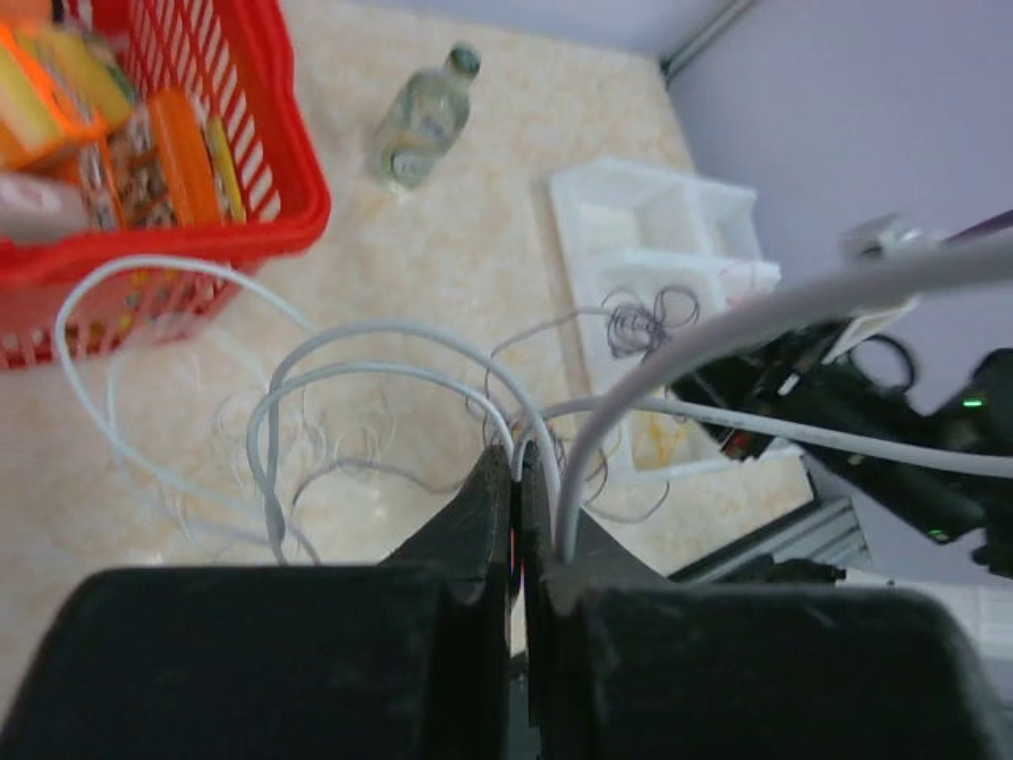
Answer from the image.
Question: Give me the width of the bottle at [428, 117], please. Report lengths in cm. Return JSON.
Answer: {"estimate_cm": 5.9}

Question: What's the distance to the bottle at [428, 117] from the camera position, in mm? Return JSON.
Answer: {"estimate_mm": 537}

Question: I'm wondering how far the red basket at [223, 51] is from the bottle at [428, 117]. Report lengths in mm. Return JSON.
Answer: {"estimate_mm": 208}

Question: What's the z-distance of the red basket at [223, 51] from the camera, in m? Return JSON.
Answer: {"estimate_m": 0.356}

